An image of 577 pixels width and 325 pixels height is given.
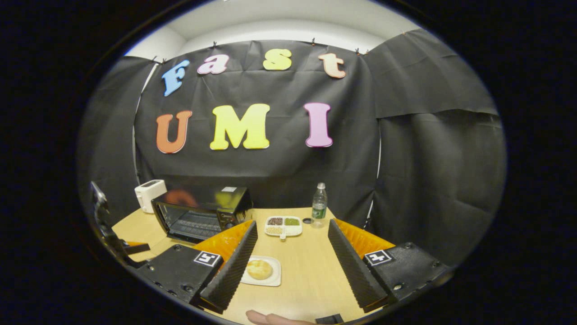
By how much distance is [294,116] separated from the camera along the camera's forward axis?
2.578ft

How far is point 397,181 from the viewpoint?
638 mm

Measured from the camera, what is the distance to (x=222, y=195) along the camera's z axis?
18.34 inches

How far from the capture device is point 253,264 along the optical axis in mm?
298

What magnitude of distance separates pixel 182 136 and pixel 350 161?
106.3 cm

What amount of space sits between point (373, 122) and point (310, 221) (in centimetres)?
78.1

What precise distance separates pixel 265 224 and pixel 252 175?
1.075ft

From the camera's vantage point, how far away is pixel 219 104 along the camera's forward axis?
728 millimetres

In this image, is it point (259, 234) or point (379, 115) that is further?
point (379, 115)

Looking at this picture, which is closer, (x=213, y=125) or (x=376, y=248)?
(x=376, y=248)

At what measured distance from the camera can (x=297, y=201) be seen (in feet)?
2.697

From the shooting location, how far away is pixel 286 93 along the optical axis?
77.3 cm

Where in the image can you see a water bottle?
(319,205)

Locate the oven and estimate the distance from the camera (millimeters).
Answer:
[203,212], 343 millimeters

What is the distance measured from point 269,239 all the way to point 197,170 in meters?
0.606

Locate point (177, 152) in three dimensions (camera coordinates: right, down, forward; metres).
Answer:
(-0.700, -0.089, 0.706)

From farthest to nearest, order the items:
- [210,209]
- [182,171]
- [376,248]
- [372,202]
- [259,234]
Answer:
[372,202] > [182,171] > [259,234] > [210,209] > [376,248]

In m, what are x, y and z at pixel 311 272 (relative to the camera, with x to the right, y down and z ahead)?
(0.065, 0.355, 0.303)

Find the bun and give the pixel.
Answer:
(258, 269)

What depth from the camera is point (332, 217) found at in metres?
0.623
